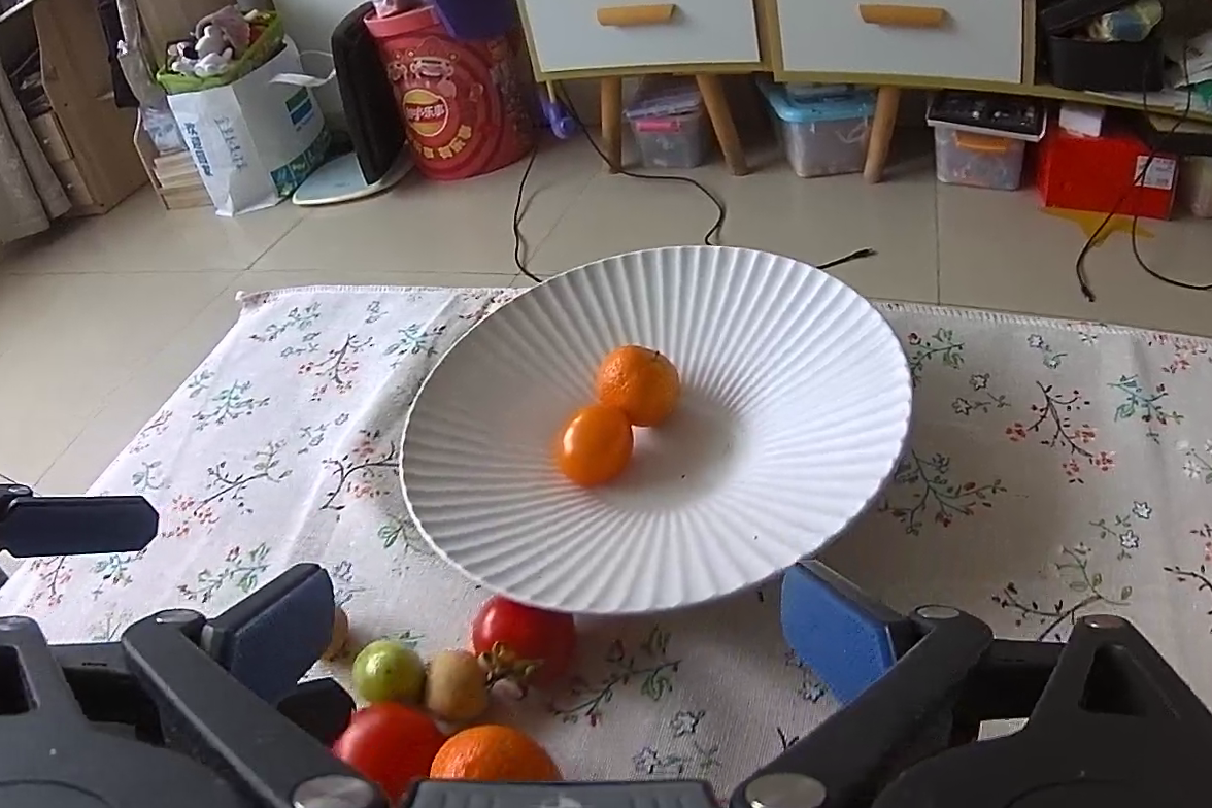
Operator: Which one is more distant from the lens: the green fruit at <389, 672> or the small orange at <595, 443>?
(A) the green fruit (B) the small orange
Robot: (B) the small orange
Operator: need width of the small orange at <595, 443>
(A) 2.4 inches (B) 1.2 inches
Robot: (B) 1.2 inches
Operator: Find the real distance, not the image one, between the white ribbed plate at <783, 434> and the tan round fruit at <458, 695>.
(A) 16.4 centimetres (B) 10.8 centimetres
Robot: (A) 16.4 centimetres
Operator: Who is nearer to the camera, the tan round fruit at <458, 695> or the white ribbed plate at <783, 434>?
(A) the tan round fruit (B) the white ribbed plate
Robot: (A) the tan round fruit
